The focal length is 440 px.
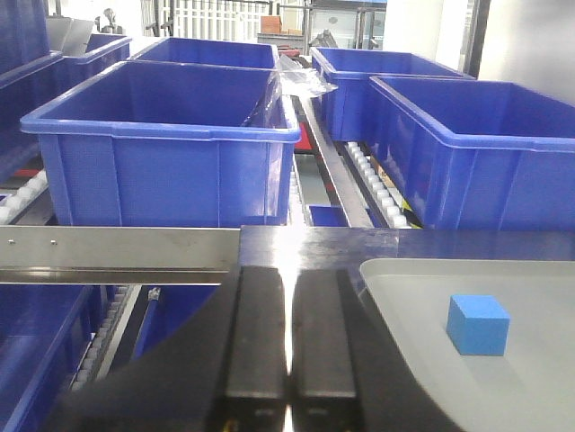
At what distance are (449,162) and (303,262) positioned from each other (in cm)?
25.9

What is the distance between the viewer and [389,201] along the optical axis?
0.786m

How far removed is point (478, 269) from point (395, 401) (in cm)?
46.1

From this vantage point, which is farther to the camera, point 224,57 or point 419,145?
point 224,57

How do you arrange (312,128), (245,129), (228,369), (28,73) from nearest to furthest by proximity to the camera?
(228,369), (245,129), (28,73), (312,128)

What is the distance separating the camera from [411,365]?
0.345 meters

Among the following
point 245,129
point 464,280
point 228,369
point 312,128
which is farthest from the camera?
point 312,128

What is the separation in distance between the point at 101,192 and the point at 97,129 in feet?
0.285

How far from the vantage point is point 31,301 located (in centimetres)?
111.8

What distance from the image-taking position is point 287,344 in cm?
9.2

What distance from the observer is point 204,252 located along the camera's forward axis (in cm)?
63.0

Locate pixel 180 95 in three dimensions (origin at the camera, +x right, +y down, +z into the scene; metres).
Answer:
(-0.209, -0.206, 0.954)

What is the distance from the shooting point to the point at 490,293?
17.68 inches

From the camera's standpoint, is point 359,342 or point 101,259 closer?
point 359,342

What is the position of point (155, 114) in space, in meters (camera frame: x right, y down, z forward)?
(-0.262, -0.166, 0.960)

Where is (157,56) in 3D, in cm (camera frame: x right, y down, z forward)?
(-29.7, -33.6, 110.9)

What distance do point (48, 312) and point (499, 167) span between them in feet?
3.503

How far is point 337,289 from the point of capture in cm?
10.7

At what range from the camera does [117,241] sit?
2.013 ft

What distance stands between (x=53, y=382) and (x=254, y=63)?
0.927 m

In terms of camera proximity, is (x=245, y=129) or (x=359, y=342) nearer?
(x=359, y=342)

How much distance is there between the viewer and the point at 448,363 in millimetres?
351

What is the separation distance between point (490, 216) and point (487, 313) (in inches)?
12.91
